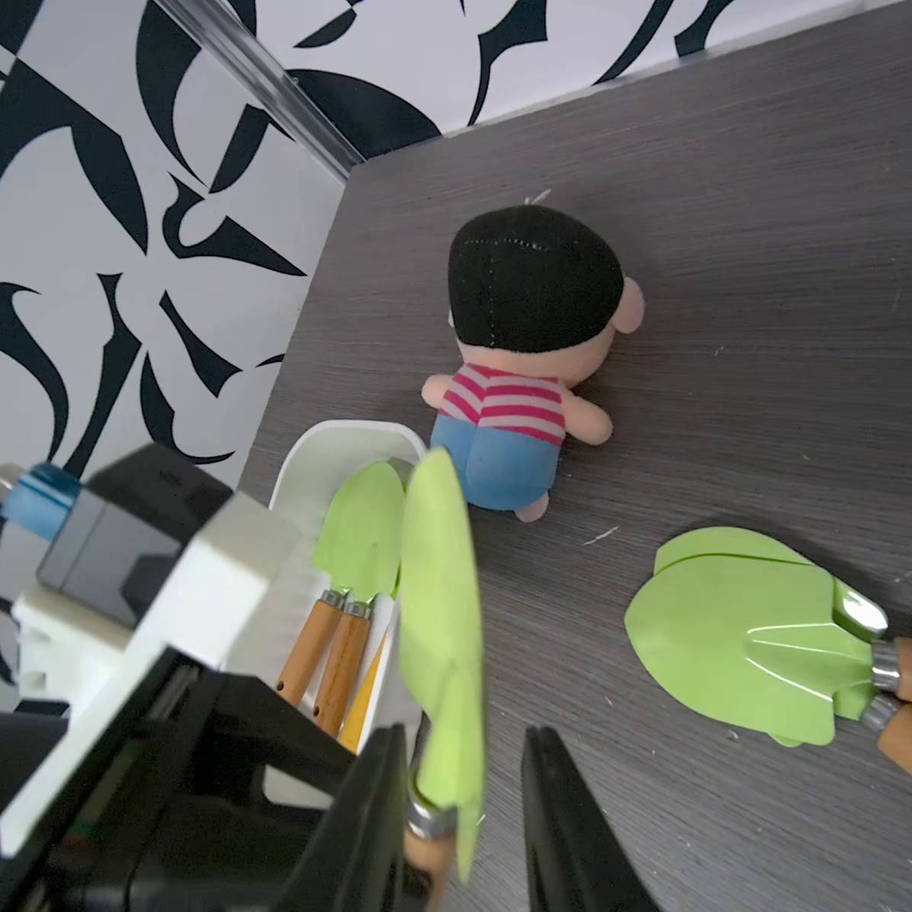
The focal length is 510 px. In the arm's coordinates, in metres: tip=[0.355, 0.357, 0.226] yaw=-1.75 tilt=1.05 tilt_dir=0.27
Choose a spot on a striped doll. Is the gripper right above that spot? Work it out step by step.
Striped doll: pixel (505, 410)
Spot straight below the gripper: (734, 730)
Offset right in the image ≈ -0.079 m
Offset up in the image ≈ 0.156 m
Image right, in the arm's axes = (cos(yaw), sin(yaw)) = (cos(-1.75), sin(-1.75)) = (-0.178, -0.984)
Image up, in the arm's axes = (-sin(yaw), cos(yaw)) = (0.984, -0.178)
Move = offset right * image right + offset up * image up = -0.079 * (-0.178, -0.984) + 0.156 * (0.984, -0.178) = (0.168, 0.050) m
Goal = tip + move = (0.355, 0.357) + (0.168, 0.050) = (0.523, 0.407) m
Length of the move = sqrt(0.168^2 + 0.050^2) = 0.175 m
Lined up (within 0.02 m)? 0.175 >= 0.02, so no
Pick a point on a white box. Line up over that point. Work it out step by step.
White box: pixel (323, 450)
Spot straight below the gripper: (734, 730)
Offset right in the image ≈ -0.259 m
Offset up in the image ≈ 0.186 m
Image right, in the arm's axes = (cos(yaw), sin(yaw)) = (cos(-1.75), sin(-1.75)) = (-0.178, -0.984)
Image up, in the arm's axes = (-sin(yaw), cos(yaw)) = (0.984, -0.178)
Move = offset right * image right + offset up * image up = -0.259 * (-0.178, -0.984) + 0.186 * (0.984, -0.178) = (0.229, 0.222) m
Goal = tip + move = (0.355, 0.357) + (0.229, 0.222) = (0.584, 0.579) m
Length of the move = sqrt(0.229^2 + 0.222^2) = 0.319 m
Lined up already (within 0.02 m)? 0.319 >= 0.02, so no
